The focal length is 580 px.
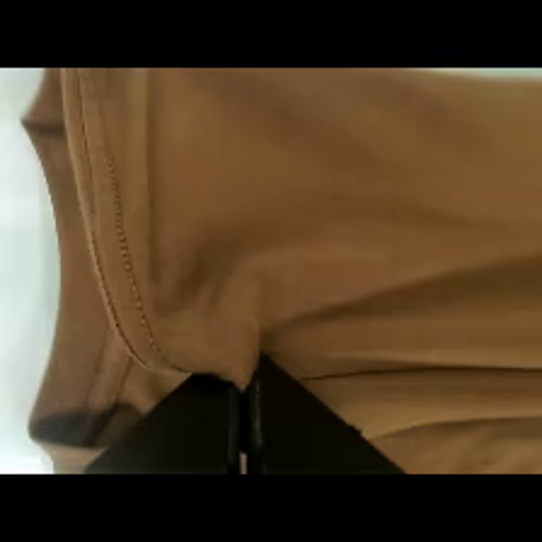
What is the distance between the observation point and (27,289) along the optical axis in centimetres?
22.8

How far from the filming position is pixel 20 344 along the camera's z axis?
0.780ft

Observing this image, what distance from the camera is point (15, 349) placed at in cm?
23.9

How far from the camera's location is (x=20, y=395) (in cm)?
24.6
